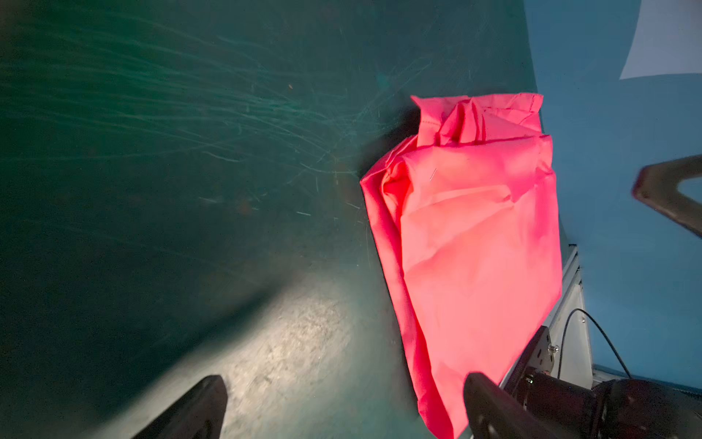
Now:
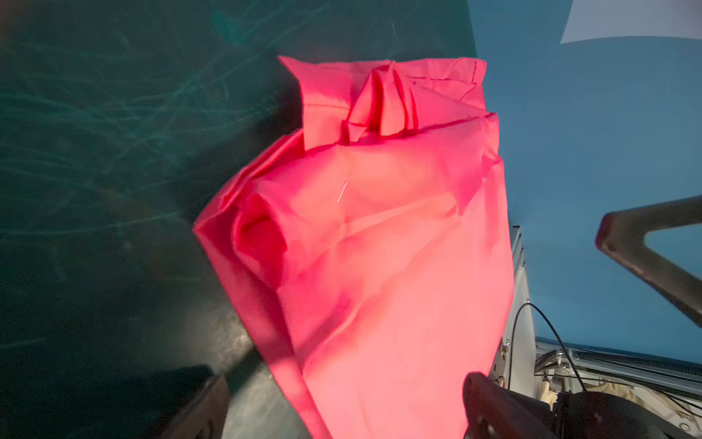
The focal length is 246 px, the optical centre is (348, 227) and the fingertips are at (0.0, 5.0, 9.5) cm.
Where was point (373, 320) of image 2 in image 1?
[447, 259]
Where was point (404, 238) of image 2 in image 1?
[471, 210]
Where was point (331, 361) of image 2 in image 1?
[421, 278]
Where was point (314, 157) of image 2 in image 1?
[422, 150]
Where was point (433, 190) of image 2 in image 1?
[493, 181]
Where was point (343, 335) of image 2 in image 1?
[428, 263]
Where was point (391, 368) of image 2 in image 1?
[454, 300]
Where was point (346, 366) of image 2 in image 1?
[427, 287]
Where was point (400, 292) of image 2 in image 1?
[466, 245]
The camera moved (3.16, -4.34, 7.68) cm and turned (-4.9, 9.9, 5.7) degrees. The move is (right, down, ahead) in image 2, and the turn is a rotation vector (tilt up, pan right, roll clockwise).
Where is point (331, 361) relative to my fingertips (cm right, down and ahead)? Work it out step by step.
In image 1: (421, 278)
Lens distortion: small
Without the rotation = (421, 278) rotated by (4.9, -9.9, -5.7) degrees = (379, 250)
Disparity in y = 250 - 361 = -111 px
Pixels from centre = 250 - 227 = 23 px
Depth = (focal length * move down - pixels from centre * move ahead) / disparity = (246 * (-4.34) - 23 * 7.68) / (-111) = (-1067.64 - 176.64) / (-111) = -1244.28 / (-111) = 11.2 cm
Right of the camera: about -0.8 cm
Down from the camera: about 5.7 cm
From the fingertips = (right, down, depth) - fingertips = (-0.8, 5.7, 11.2) - (0.0, 5.0, 9.5) = (-0.8, 0.7, 1.7) cm
Between the fingers? maybe
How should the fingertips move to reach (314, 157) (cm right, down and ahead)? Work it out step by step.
In image 1: (422, 150)
Lens distortion: small
Without the rotation = (422, 150) rotated by (4.9, -9.9, -5.7) degrees = (370, 124)
Disparity in x = 370 - 314 = 56 px
Pixels from centre = 370 - 348 = 22 px
Depth = (focal length * move right - pixels from centre * move ahead) / disparity = (246 * 3.16 - 22 * 7.68) / 56 = (777.36 - 168.96) / 56 = 608.4 / 56 = 10.9 cm
Right of the camera: about -1.5 cm
Down from the camera: about -2.9 cm
From the fingertips = (right, down, depth) - fingertips = (-1.5, -2.9, 10.9) - (0.0, 5.0, 9.5) = (-1.5, -7.9, 1.4) cm
Between the fingers? no
